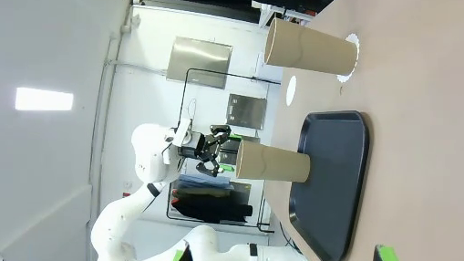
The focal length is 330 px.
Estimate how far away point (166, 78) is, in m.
4.164
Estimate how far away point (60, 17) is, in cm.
228.0
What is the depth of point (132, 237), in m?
4.201
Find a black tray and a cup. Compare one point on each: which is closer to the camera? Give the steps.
Black tray: at (324, 202), depth: about 61.6 cm
Cup: at (294, 45), depth: about 53.7 cm
Comparison: 53.7 < 61.6
Closer to the camera: cup
